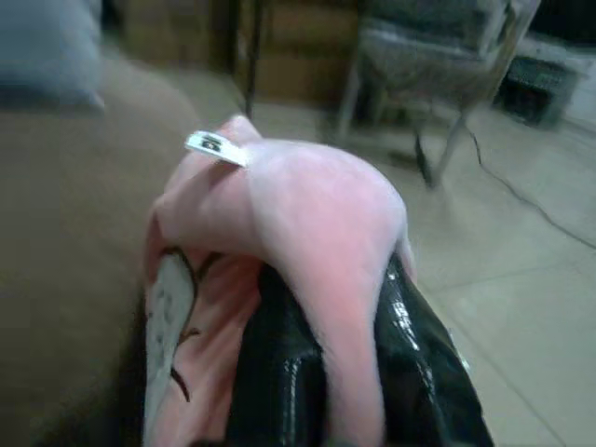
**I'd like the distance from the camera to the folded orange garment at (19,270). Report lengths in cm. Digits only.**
Not found

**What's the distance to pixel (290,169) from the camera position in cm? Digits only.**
7.8

